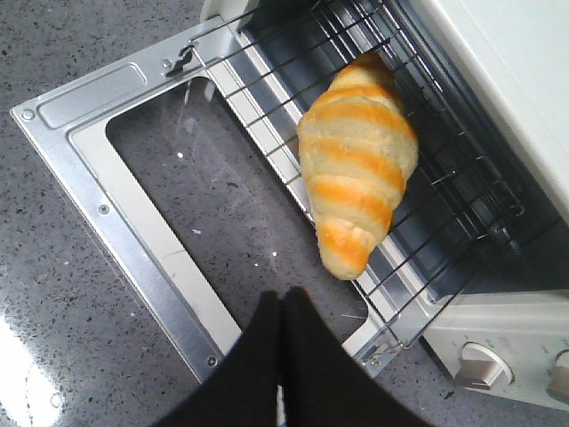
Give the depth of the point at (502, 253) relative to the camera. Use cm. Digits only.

34.2

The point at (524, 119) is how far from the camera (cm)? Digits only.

19.8

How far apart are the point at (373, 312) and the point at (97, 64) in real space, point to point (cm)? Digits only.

28.2

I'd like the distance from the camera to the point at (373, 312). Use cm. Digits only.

33.1

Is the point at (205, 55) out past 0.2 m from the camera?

Yes.

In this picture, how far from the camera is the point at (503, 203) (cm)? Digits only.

37.0

